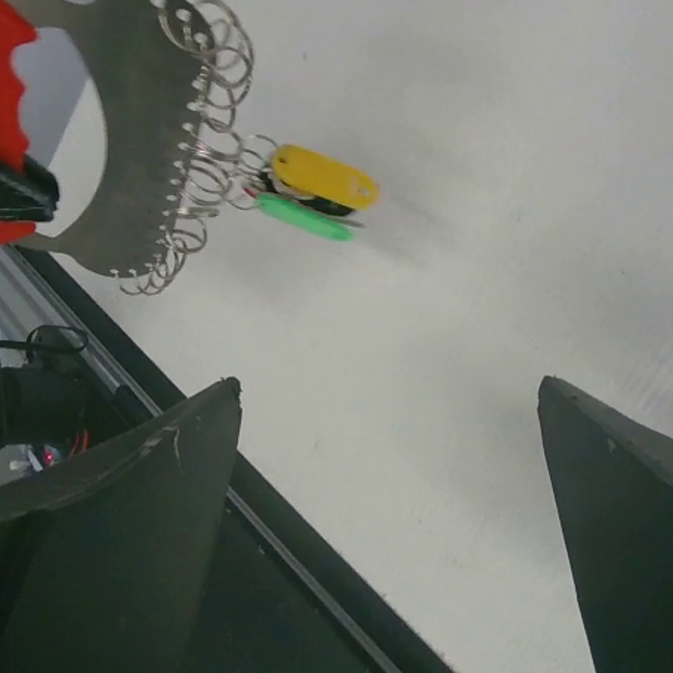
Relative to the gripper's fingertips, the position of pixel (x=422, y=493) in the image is lower.
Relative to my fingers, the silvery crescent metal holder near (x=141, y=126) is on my left.
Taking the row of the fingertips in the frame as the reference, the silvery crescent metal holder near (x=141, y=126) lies above it.
